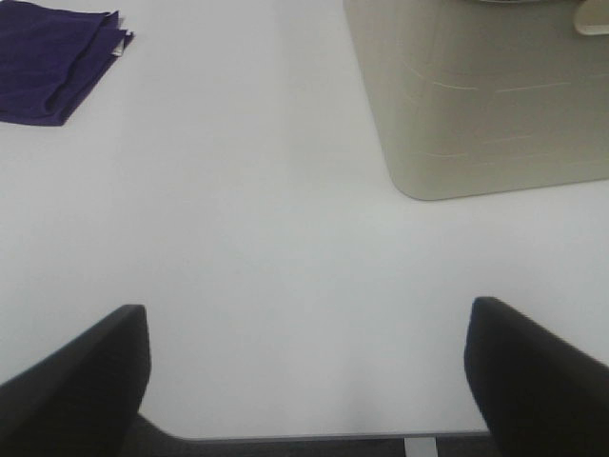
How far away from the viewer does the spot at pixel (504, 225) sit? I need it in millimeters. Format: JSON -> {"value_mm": 387}
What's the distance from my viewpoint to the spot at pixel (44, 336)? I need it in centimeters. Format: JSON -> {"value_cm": 34}
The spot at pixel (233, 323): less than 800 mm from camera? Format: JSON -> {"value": true}
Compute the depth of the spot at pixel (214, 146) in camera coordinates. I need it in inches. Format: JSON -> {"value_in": 17}
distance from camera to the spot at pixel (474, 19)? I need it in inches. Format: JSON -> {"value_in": 10}
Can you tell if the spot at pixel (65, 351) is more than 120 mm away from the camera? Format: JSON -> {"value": false}
